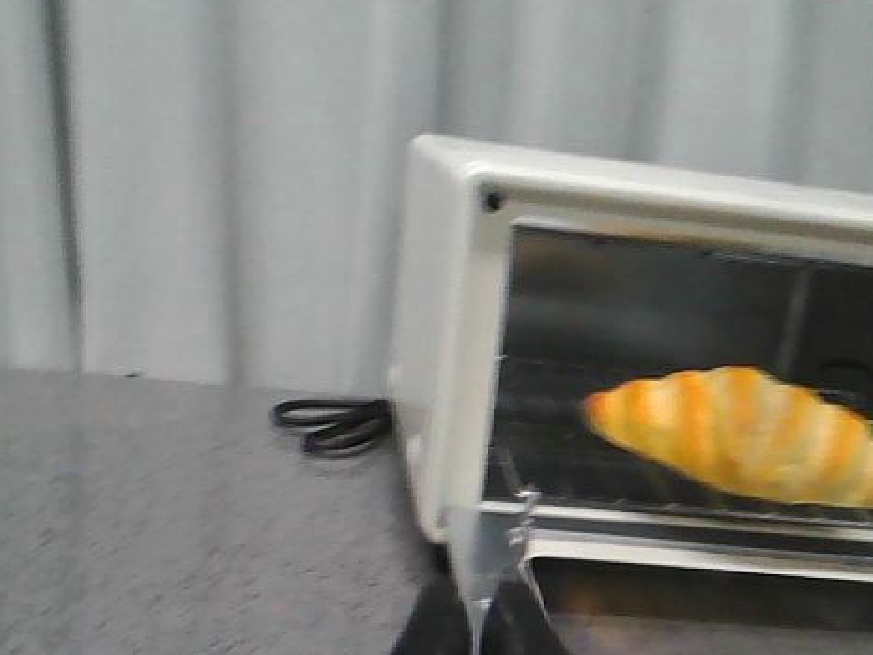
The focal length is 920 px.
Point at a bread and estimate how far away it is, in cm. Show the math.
Position in the image: (744, 432)
Edge pixels: (739, 493), (782, 383)
Apparent span = √((782 - 739)² + (493 - 383)²) = 118 px
Physical span ≈ 5.6 cm
Distance = focal length × physical span / apparent span = 920 × 5.6 / 118 = 43.7 cm
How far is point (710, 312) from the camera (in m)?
0.680
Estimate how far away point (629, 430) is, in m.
0.436
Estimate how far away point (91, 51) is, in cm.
61.3
